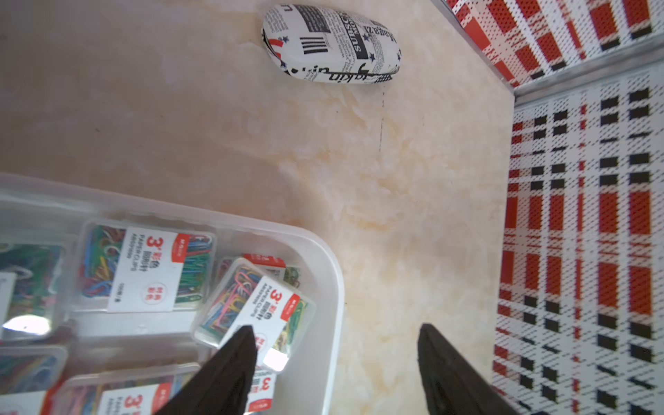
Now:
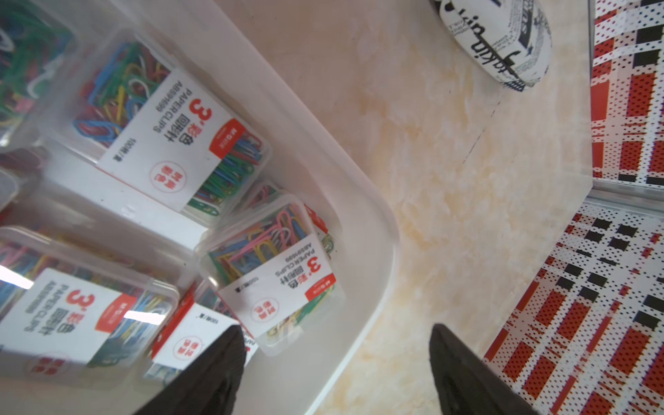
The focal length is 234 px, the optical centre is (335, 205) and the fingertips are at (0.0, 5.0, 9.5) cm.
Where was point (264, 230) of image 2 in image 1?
[230, 292]
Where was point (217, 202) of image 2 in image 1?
[197, 290]
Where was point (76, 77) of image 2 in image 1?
[73, 266]
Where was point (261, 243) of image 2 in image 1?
[233, 301]
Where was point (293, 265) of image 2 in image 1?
[261, 303]
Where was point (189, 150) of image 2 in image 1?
[159, 270]
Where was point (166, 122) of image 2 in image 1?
[137, 262]
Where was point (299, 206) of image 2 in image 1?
[246, 264]
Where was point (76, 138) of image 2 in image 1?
[88, 301]
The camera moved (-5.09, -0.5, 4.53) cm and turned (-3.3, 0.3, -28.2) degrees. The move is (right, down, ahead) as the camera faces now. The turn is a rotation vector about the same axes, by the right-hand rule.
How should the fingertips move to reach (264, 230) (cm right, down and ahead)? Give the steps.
In image 1: (230, 292)
Lens distortion: small
Without the rotation = (230, 292) rotated by (3.3, -0.3, 28.2) degrees = (205, 219)
Parallax in x = 205 - 264 = -59 px
Pixels from centre = 205 - 335 = -130 px
Depth = (focal length * move right - pixels from centre * move ahead) / parallax = (234 * (-5.09) - (-130) * 4.53) / (-59) = (-1191.06 - (-588.9)) / (-59) = -602.16 / (-59) = 10.2 cm
Right of the camera = (x - centre x) * depth / focal length = (264 - 335) * 10.2 / 234 = -3.1 cm
Down from the camera = (y - centre y) * depth / focal length = (230 - 205) * 10.2 / 234 = 1.1 cm
From the fingertips = (right, down, depth) - fingertips = (-3.1, 1.1, 10.2) - (0.0, 5.0, 9.5) = (-3.1, -3.9, 0.7) cm
Is that point where the fingertips would close? no
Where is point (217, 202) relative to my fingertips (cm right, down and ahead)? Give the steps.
In image 1: (197, 290)
Lens distortion: small
Without the rotation = (197, 290) rotated by (3.3, -0.3, 28.2) degrees = (176, 201)
Parallax in x = 176 - 217 = -41 px
Pixels from centre = 176 - 335 = -159 px
Depth = (focal length * move right - pixels from centre * move ahead) / parallax = (234 * (-5.09) - (-159) * 4.53) / (-41) = (-1191.06 - (-720.27)) / (-41) = -470.79 / (-41) = 11.5 cm
Right of the camera = (x - centre x) * depth / focal length = (217 - 335) * 11.5 / 234 = -5.8 cm
Down from the camera = (y - centre y) * depth / focal length = (202 - 205) * 11.5 / 234 = -0.1 cm
From the fingertips = (right, down, depth) - fingertips = (-5.8, -0.1, 11.5) - (0.0, 5.0, 9.5) = (-5.8, -5.1, 2.0) cm
Is that point where the fingertips would close? no
